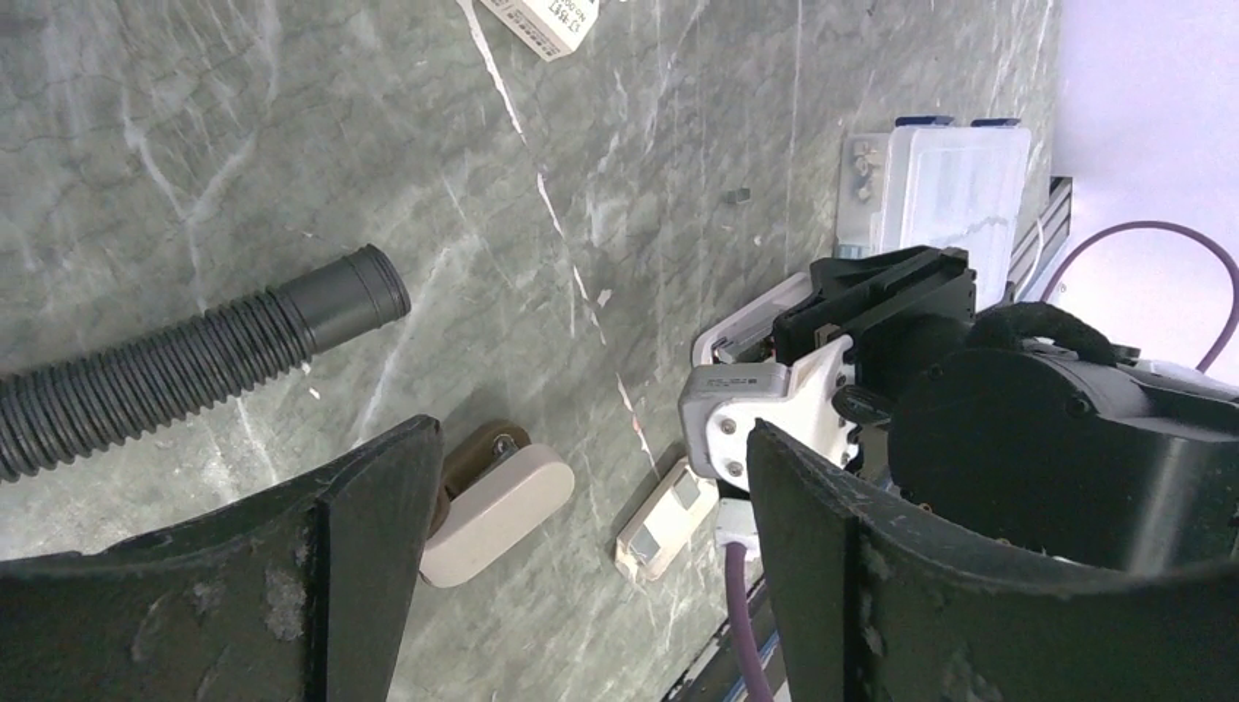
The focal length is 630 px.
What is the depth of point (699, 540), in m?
0.38
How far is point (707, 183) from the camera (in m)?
0.31
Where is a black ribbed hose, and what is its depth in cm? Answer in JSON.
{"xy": [189, 375], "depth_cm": 16.1}
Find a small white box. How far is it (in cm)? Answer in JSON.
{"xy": [665, 519], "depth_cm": 33.8}
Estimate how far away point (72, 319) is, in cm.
16.1
